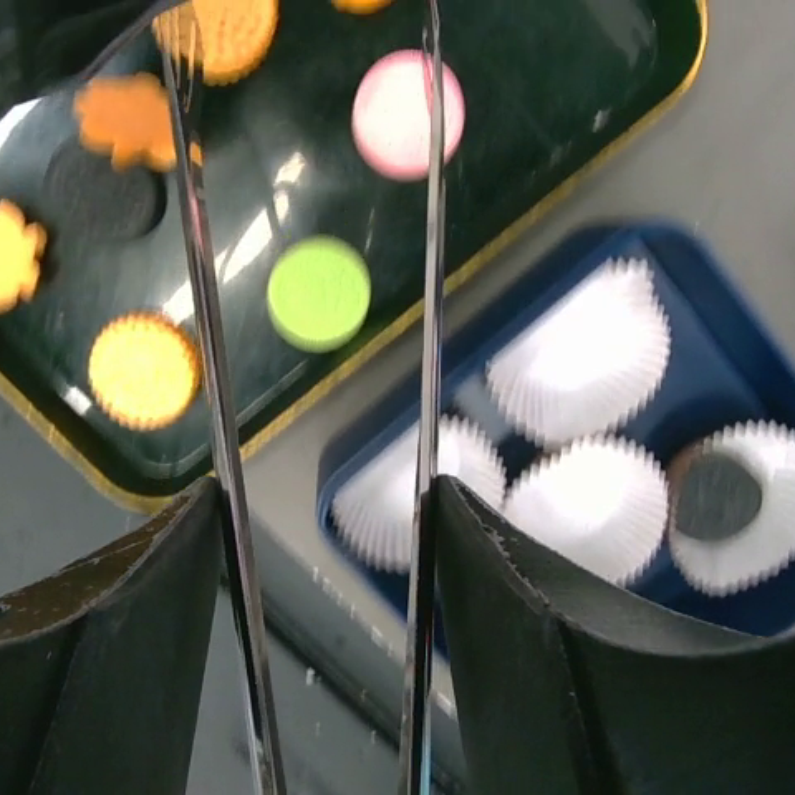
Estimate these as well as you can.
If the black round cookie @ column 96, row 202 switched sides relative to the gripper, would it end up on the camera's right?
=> Yes
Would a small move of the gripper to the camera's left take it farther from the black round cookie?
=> No
